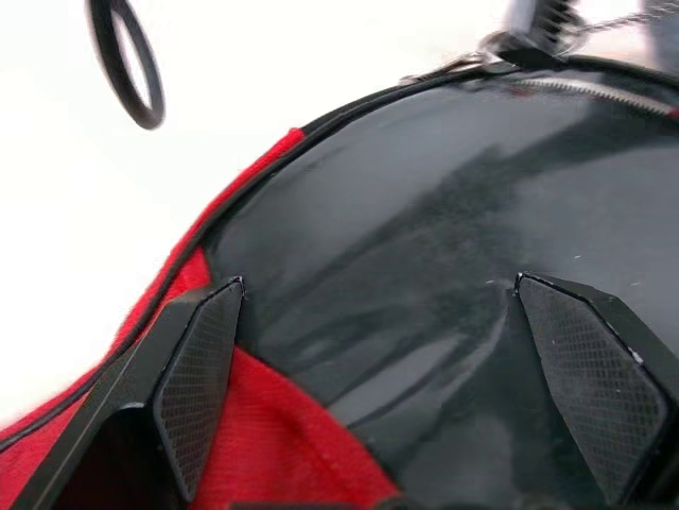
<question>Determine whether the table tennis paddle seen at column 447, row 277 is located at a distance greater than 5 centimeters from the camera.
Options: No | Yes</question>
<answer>Yes</answer>
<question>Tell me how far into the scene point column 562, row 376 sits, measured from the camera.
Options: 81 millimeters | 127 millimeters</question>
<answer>81 millimeters</answer>
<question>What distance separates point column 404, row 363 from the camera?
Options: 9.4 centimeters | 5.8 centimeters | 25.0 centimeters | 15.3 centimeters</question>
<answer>9.4 centimeters</answer>
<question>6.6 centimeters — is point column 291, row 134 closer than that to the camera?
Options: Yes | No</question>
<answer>No</answer>
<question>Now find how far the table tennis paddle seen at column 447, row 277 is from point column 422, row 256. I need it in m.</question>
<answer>0.008 meters</answer>
